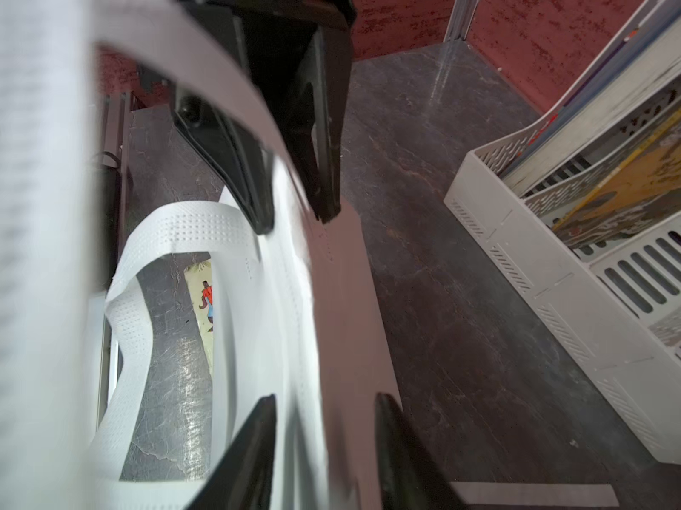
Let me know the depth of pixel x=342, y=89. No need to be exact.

13 cm

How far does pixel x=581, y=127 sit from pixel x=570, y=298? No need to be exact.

16 cm

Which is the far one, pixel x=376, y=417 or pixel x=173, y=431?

pixel x=173, y=431

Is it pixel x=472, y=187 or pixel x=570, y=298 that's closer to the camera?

pixel x=570, y=298

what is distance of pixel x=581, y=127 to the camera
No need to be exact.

31 cm

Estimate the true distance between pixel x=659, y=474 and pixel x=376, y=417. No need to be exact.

37 cm

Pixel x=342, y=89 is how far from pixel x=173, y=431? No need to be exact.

33 cm

